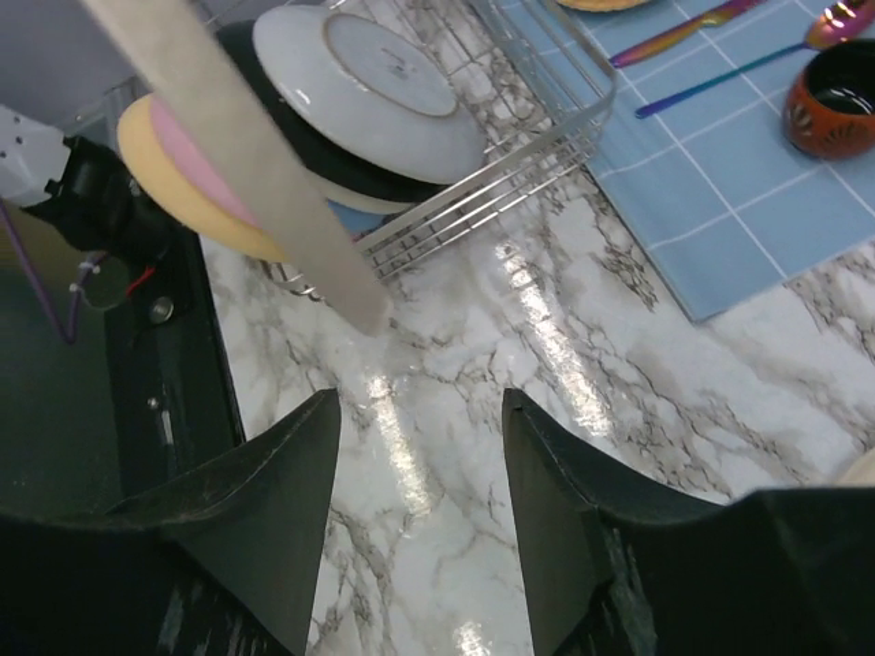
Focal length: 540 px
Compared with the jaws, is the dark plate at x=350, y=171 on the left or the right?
Left.
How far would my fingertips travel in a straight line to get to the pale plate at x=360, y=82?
12.9 inches.
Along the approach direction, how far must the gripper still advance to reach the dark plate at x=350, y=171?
10.4 inches.
